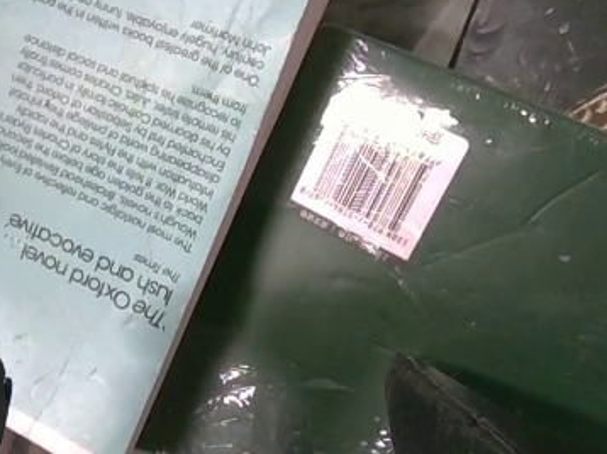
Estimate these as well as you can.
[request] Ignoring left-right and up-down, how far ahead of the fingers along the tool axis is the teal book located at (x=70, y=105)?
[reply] 0.070 m
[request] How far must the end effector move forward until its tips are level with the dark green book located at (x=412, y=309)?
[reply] 0.020 m
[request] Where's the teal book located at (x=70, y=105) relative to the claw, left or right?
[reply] Left
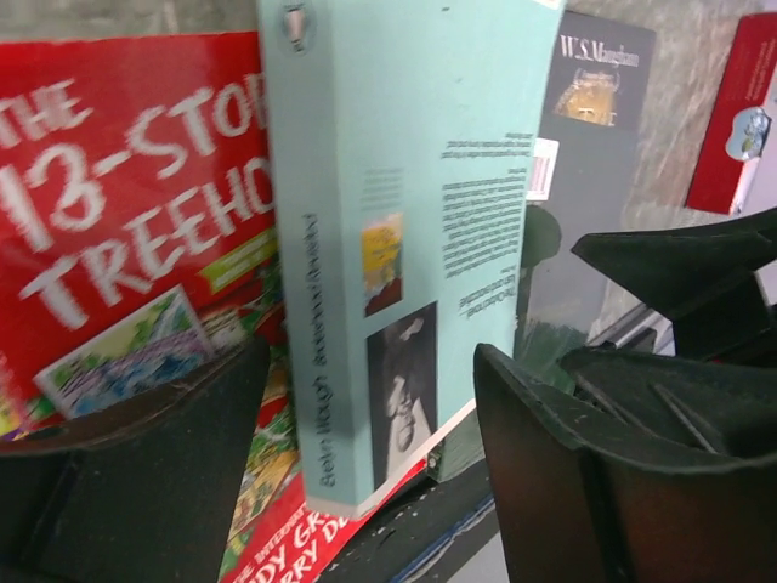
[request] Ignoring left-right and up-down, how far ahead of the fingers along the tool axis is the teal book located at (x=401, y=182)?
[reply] 0.039 m
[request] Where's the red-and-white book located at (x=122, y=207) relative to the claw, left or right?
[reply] Left
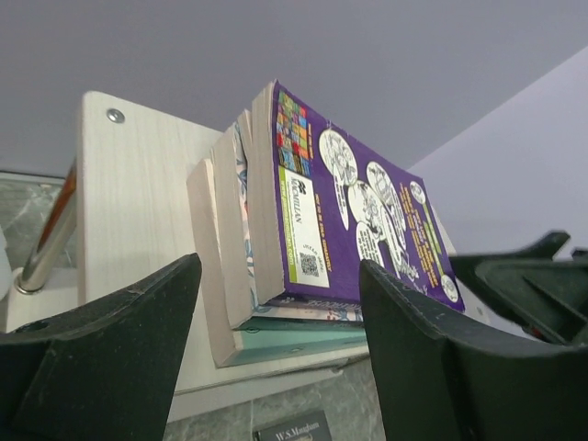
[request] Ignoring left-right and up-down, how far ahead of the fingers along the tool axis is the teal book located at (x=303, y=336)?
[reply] 0.006 m
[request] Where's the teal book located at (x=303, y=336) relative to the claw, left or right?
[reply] Right
